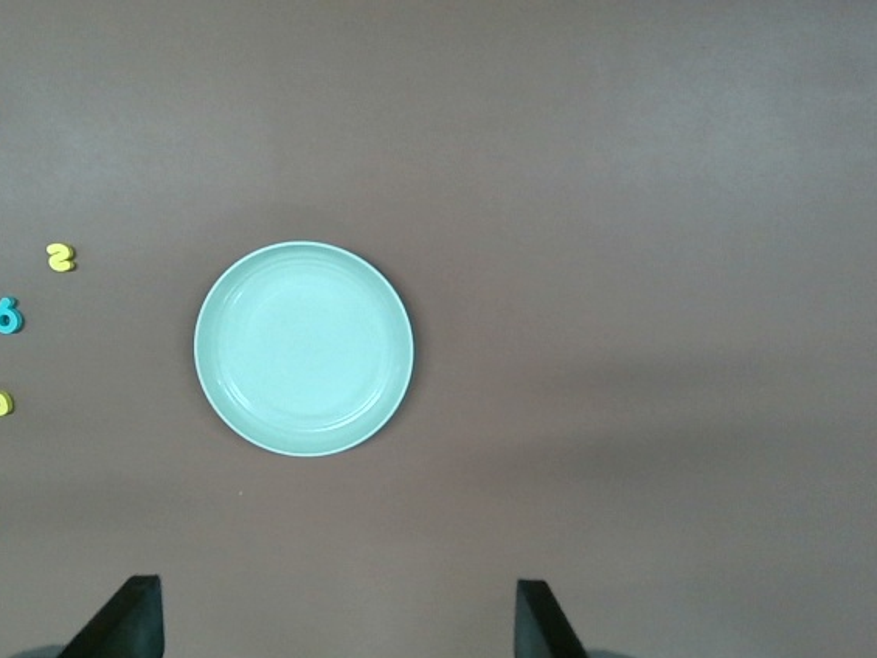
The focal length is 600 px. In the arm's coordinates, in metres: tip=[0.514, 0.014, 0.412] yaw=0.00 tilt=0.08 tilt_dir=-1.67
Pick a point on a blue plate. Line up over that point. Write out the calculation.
Blue plate: at (303, 334)
Where the gripper would land: (371, 353)
Offset right in the image ≈ -0.063 m
Offset up in the image ≈ 0.018 m
Image right, in the arm's axes = (cos(yaw), sin(yaw)) = (cos(0.00), sin(0.00)) = (1.000, 0.000)
Image up, in the arm's axes = (-sin(yaw), cos(yaw)) = (0.000, 1.000)
Move = offset right × image right + offset up × image up = -0.063 × (1.000, 0.000) + 0.018 × (0.000, 1.000) = (-0.063, 0.018) m
Goal = tip + move = (0.514, 0.014) + (-0.063, 0.018) = (0.451, 0.032) m
Distance to move = √((-0.063)² + 0.018²) = 0.066 m
Lined up to begin with (within 0.02 m)? 0.066 ≥ 0.02, so no
